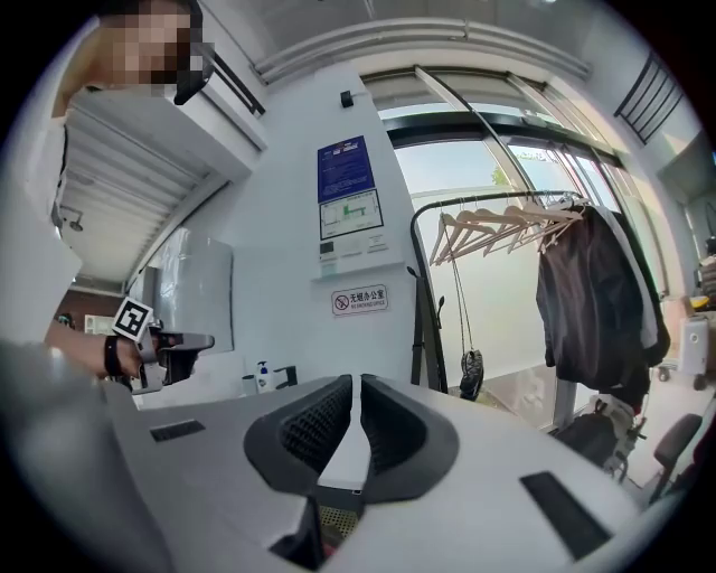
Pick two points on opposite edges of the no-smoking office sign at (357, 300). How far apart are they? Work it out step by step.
Actual size ≈ 25.4 cm
Opposite edges: (331, 305), (387, 296)
Size in pixels = √((387 - 331)² + (305 - 296)²) = 57 px
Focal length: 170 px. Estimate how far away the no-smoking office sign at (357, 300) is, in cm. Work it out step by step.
Distance = focal length × actual size / size in pixels = 170 × 25.4 / 57 = 75.8 cm
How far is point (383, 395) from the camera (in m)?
0.082
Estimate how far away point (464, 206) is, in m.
0.610
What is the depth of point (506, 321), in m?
0.763
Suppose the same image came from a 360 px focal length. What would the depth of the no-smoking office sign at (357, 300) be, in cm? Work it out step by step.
Distance = focal length × actual size / size in pixels = 360 × 25.4 / 57 = 160.4 cm
